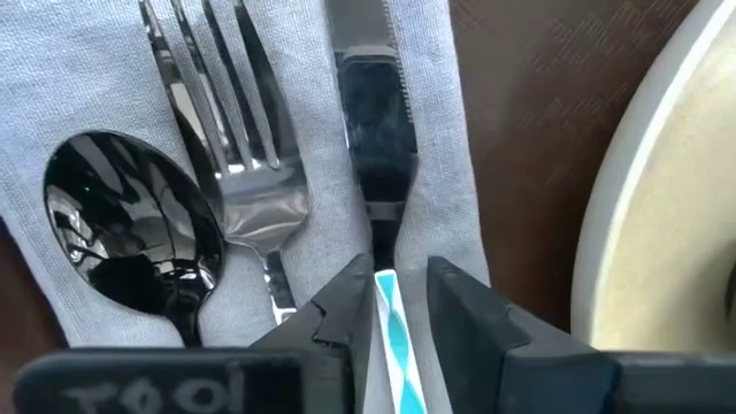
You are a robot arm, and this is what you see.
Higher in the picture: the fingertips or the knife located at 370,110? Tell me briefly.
The knife located at 370,110 is higher in the picture.

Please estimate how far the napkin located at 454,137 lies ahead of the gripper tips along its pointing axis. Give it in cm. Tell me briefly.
Close to 0.7 cm.

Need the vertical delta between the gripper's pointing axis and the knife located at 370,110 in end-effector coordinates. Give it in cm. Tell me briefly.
Moving 4.6 cm up aligns it.

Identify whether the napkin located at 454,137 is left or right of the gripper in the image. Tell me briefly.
Confirmed: right.

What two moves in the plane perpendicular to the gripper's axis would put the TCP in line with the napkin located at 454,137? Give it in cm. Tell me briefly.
It's 1.3 cm right and 3.9 cm up.

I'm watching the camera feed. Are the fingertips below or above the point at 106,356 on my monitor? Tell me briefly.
The fingertips appear above the point at 106,356 in the image.

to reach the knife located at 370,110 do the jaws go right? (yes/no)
no

